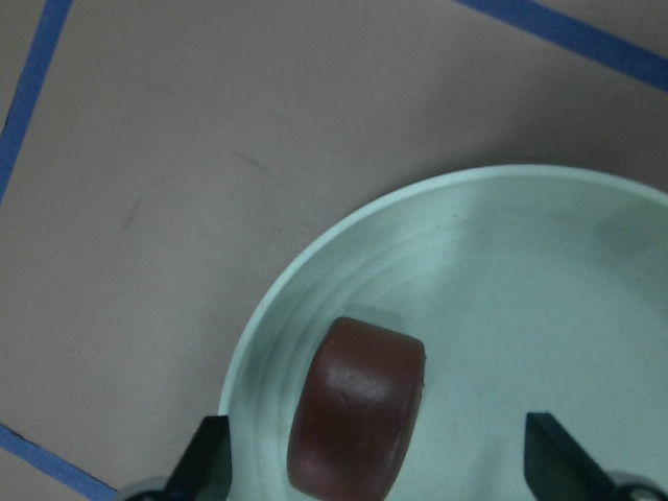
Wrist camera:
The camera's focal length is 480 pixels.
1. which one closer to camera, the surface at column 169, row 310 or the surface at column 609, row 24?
the surface at column 609, row 24
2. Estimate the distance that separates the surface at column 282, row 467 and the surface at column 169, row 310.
0.075 metres
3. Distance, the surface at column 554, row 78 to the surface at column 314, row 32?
0.086 metres
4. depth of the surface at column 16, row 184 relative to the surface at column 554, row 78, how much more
0.031 metres
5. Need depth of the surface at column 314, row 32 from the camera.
0.175 metres
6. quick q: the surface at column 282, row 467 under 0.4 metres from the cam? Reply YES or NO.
YES
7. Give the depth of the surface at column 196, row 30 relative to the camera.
0.181 metres
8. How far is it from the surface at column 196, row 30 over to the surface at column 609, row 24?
0.146 metres
